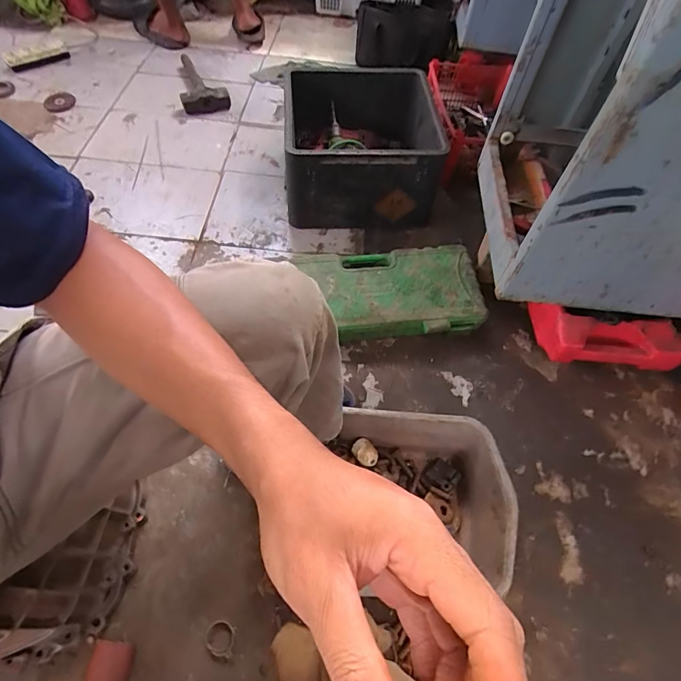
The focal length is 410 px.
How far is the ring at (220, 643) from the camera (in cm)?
59.4
